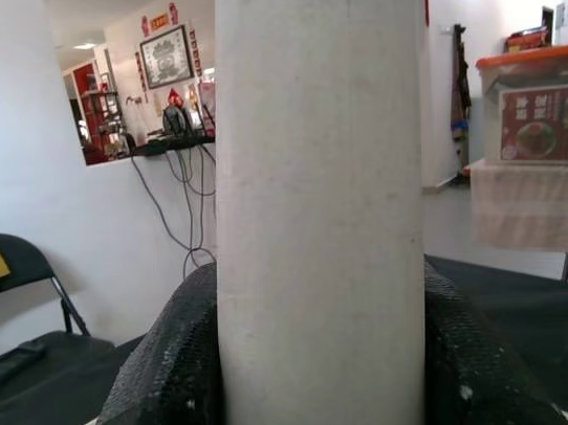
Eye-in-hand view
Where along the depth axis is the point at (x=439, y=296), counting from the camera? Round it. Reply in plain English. The depth of the point at (x=439, y=296) is 3 inches.
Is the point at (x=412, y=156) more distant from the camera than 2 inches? yes
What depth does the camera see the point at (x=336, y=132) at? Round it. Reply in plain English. The z-distance from the camera to the point at (x=336, y=132) is 2 inches.
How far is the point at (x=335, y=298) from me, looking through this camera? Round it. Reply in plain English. The point at (x=335, y=298) lies at roughly 2 inches from the camera.
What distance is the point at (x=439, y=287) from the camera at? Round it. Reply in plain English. The distance between the camera and the point at (x=439, y=287) comes out to 3 inches.
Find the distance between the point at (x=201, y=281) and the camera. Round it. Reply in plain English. The depth of the point at (x=201, y=281) is 3 inches.
